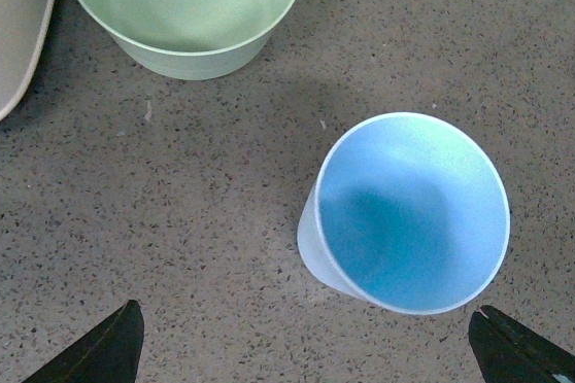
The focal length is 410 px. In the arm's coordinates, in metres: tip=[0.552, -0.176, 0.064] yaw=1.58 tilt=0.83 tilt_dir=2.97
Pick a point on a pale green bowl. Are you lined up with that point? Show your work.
Pale green bowl: pixel (190, 29)
Where the gripper would land if lowered vertically: (235, 336)
Offset right in the picture ≈ -0.035 m
Offset up in the picture ≈ 0.172 m
Picture right, in the arm's axes = (cos(yaw), sin(yaw)) = (cos(1.58), sin(1.58)) = (-0.009, 1.000)
Picture up, in the arm's axes = (-sin(yaw), cos(yaw)) = (-1.000, -0.009)
Move = offset right × picture right + offset up × picture up = -0.035 × (-0.009, 1.000) + 0.172 × (-1.000, -0.009) = (-0.172, -0.037) m
Target = tip + move = (0.552, -0.176) + (-0.172, -0.037) = (0.380, -0.213) m
Length of the move = √((-0.172)² + (-0.037)²) = 0.176 m
Lined up (within 0.02 m)? 0.176 ≥ 0.02, so no
